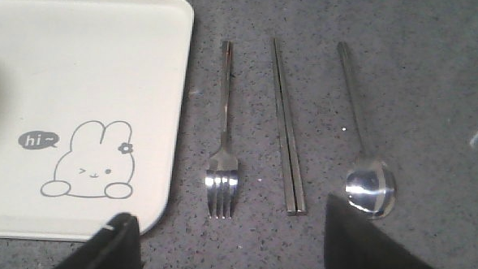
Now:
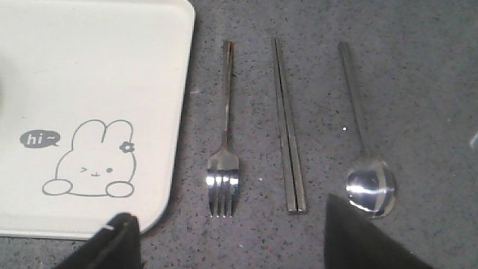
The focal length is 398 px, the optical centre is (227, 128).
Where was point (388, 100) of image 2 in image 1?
[387, 100]
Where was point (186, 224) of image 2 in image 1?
[185, 225]
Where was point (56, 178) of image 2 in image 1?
[54, 179]
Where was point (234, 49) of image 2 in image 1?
[233, 49]
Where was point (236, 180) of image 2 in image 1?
[235, 181]
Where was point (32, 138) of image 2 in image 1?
[31, 139]
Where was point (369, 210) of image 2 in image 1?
[369, 210]
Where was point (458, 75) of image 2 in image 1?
[457, 75]
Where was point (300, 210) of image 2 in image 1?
[300, 210]
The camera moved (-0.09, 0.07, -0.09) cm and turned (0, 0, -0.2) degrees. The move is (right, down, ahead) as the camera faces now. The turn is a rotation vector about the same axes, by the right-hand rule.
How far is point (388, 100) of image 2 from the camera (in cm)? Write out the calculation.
Match in image 1: (387, 100)
Lens distortion: small
With the camera's turn undone = (387, 100) rotated by (0, 0, 0.2) degrees = (387, 101)
Parallax in x = 387 - 388 = -1 px, too small to triangulate
Depth by eye ~ 35.4 cm
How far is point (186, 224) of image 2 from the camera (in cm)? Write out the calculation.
Match in image 1: (185, 225)
Lens distortion: small
With the camera's turn undone = (185, 225) rotated by (0, 0, 0.2) degrees = (185, 225)
Parallax in x = 185 - 186 = -1 px, too small to triangulate
Depth by eye ~ 28.4 cm
